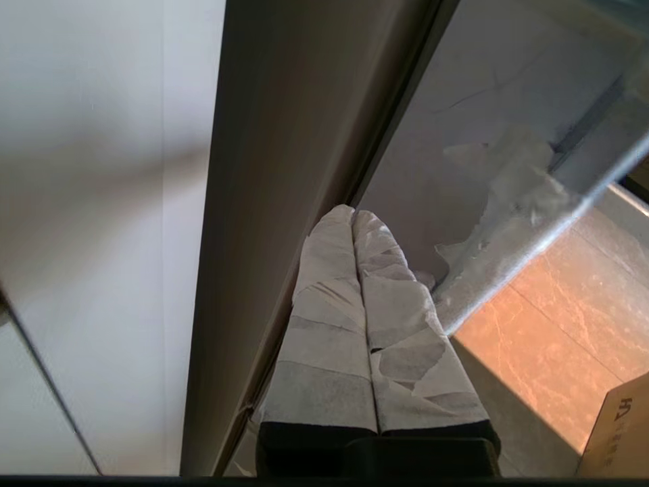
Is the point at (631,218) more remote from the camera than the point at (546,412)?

No

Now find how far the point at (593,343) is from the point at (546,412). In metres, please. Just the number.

0.36

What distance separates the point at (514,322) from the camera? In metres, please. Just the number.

1.51

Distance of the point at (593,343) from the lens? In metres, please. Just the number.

1.53

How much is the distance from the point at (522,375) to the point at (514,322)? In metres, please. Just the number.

0.19

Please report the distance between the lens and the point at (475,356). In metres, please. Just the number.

1.39

